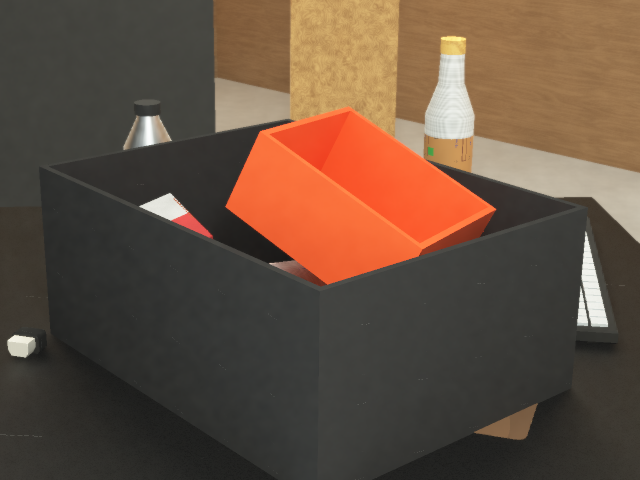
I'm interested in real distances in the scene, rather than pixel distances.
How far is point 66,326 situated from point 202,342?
0.23 m

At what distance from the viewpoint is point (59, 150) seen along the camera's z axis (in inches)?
92.53

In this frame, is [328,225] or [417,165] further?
[417,165]

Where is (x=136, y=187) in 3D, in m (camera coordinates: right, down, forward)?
(-0.182, -0.052, 1.176)

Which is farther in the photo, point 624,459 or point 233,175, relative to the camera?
point 233,175

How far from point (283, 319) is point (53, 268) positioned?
0.35 meters

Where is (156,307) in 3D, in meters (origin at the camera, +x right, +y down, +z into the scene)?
(-0.137, 0.057, 0.996)

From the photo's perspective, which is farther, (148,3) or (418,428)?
(148,3)

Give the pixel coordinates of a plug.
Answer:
(27, 341)

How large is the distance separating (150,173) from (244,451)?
1.165ft

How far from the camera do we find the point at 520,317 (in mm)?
984

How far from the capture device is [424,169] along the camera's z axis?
1035mm

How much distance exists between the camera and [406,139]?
4.27 metres

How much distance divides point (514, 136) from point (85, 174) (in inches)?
126.91

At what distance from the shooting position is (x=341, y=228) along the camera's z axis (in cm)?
92.6

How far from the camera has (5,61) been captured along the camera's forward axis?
7.488 ft

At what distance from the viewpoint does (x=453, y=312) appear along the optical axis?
0.92 m

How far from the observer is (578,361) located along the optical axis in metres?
1.12
